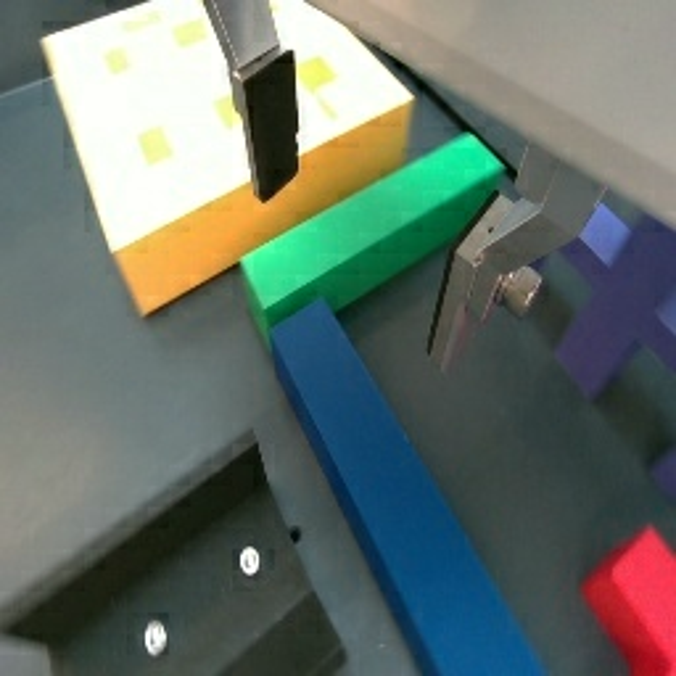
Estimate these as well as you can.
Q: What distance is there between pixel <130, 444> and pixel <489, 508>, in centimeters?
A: 21
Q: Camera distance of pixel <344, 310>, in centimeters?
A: 29
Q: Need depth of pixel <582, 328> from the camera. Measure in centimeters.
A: 25
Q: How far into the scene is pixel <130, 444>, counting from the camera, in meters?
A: 0.25
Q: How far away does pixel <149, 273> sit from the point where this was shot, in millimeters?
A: 269
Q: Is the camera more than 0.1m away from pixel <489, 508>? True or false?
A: true
